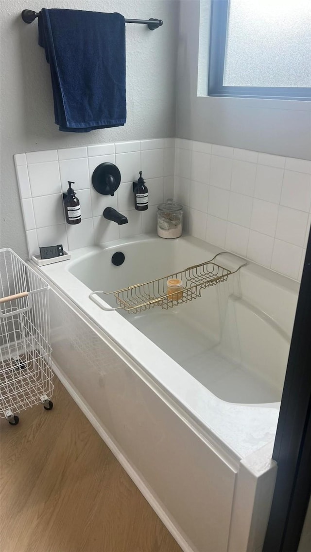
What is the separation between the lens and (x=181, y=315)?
6.98 feet

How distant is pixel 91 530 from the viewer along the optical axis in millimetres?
1316

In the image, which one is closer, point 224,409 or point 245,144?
point 224,409

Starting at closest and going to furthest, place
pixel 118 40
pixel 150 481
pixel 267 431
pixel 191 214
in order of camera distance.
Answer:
pixel 267 431 < pixel 150 481 < pixel 118 40 < pixel 191 214

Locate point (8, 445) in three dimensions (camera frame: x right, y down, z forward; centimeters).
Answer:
(-60, 69, 162)

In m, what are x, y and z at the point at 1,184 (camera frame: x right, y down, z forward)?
(-0.68, -0.40, 1.73)

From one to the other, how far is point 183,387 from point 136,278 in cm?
112

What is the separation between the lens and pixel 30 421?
5.65 feet

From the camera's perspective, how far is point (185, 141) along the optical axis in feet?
6.86

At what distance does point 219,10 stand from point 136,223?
108 cm

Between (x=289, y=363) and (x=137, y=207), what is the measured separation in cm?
145

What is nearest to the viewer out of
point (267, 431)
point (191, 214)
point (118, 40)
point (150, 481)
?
point (267, 431)

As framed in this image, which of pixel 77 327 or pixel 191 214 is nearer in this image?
pixel 77 327

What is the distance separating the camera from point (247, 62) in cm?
177

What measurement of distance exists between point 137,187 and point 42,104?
1.99 feet

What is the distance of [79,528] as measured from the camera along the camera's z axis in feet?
4.34

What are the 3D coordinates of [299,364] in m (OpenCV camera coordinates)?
(0.29, 0.18, 0.78)

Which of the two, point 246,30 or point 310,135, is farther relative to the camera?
point 246,30

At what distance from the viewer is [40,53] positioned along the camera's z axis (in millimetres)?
1628

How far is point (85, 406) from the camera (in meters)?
1.76

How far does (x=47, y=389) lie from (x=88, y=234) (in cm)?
80

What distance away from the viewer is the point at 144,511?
1.36 m

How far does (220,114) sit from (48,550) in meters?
1.84
